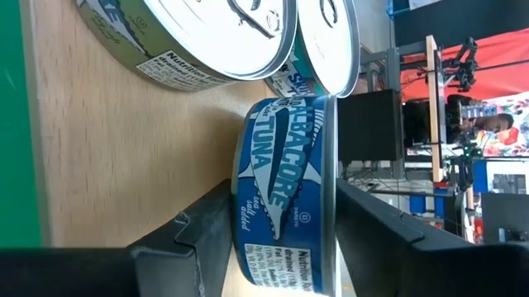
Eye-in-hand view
Based on the hand-eye camera, up or down to aim at the can located at [197, 44]?
up
Based on the hand-eye camera, up or down to aim at the silver lid located at [235, 33]?
up
Is the can located at [197, 44] left or right of the gripper, and by how much in millimeters? Digits only. Positive means right.
-30
Lateral offset direction of the silver lid located at [235, 33] relative to the TCP: left or right?
left
